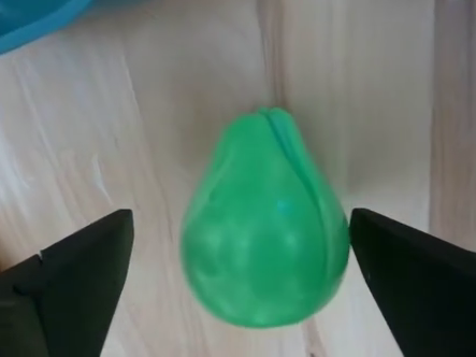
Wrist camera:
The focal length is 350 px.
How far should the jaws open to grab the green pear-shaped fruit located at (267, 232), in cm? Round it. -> 5 cm
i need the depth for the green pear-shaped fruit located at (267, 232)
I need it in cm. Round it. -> 9 cm
